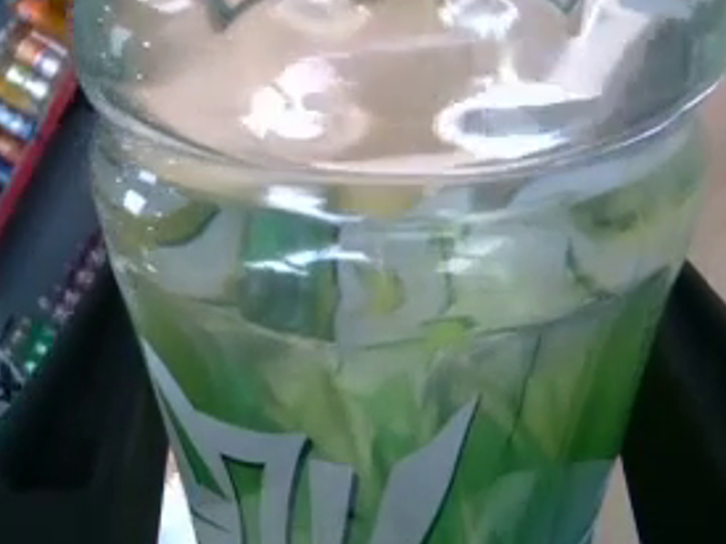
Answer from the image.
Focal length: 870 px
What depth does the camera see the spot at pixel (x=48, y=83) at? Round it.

1.8 m

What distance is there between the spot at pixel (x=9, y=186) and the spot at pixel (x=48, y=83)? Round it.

0.3 m

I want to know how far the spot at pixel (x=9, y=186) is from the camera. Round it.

1.9 m

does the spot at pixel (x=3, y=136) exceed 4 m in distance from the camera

nope

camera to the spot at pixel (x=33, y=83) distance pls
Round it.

1.8 m

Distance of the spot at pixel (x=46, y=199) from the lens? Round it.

2.1 m

